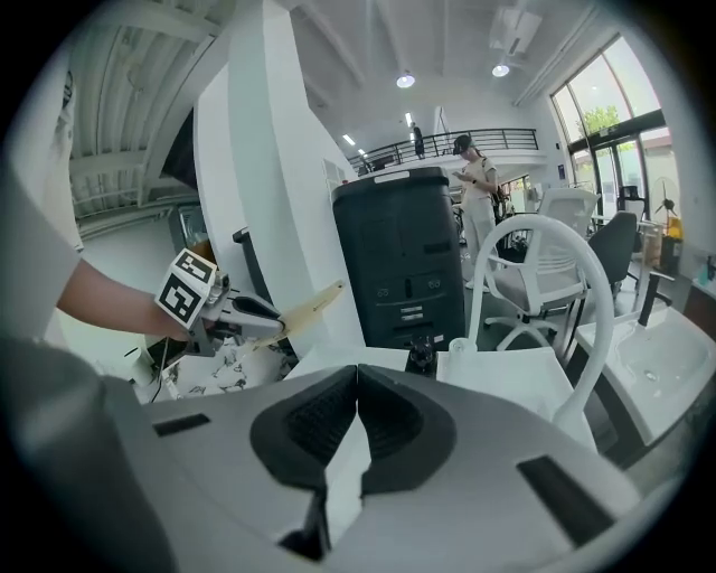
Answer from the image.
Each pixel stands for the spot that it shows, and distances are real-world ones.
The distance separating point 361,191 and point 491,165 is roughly 1.45m.
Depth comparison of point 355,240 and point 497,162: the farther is point 497,162.
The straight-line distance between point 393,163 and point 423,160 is 1.04m.
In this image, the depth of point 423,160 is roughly 4.01m.
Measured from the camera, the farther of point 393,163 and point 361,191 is point 393,163.
